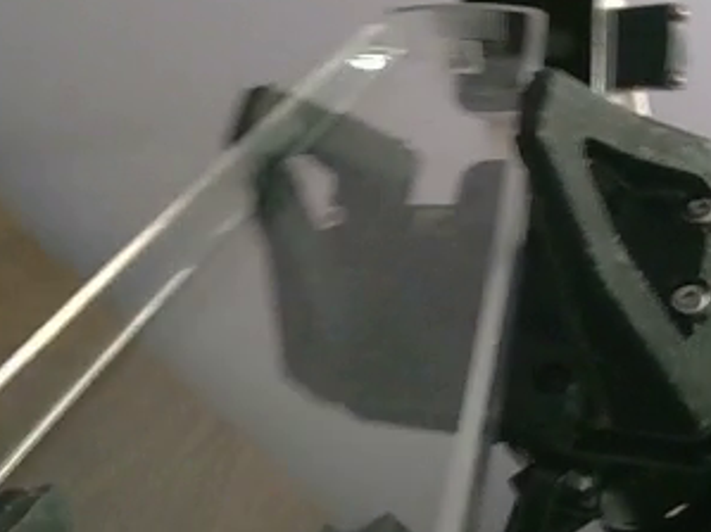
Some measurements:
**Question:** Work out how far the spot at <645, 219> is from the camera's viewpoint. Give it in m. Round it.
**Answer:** 0.20m

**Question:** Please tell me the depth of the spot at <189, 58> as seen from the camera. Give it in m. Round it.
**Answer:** 0.73m

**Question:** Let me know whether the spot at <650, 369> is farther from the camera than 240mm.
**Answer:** no

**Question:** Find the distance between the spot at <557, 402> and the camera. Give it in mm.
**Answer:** 210mm

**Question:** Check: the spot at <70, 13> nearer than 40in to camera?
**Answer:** yes

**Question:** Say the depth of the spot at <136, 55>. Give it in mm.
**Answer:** 741mm

